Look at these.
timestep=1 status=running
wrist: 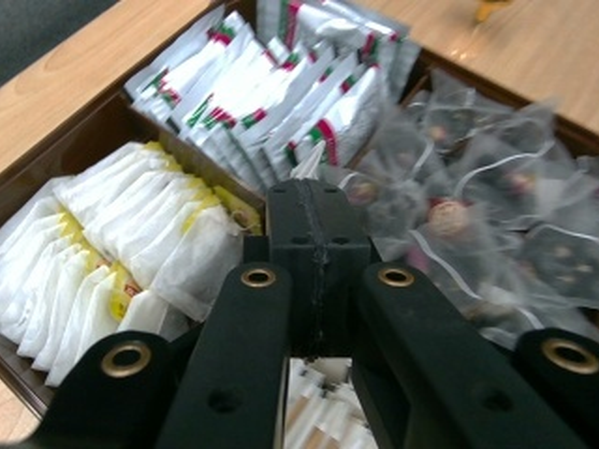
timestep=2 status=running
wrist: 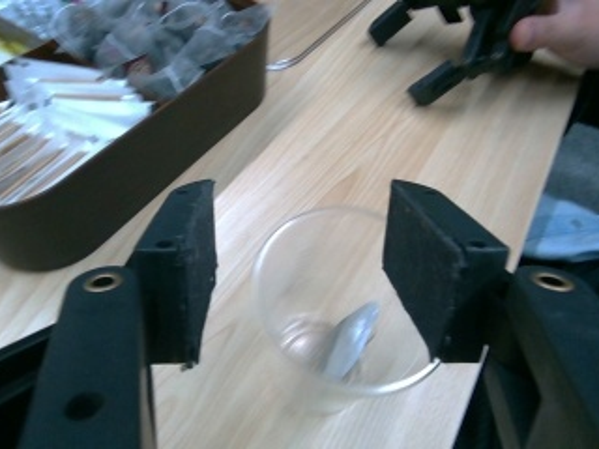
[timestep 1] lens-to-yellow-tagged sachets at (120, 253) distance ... 19.6 cm.
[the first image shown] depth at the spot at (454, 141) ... 21.3 cm.
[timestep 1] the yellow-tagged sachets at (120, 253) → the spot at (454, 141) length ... 17.7 cm.
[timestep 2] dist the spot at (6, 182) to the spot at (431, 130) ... 30.2 cm.
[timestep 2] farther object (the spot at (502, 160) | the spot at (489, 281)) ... The spot at (502, 160).
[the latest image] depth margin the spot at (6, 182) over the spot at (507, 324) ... 12.7 cm.
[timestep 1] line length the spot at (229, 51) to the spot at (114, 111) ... 7.3 cm.
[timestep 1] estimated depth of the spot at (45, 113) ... 27.7 cm.
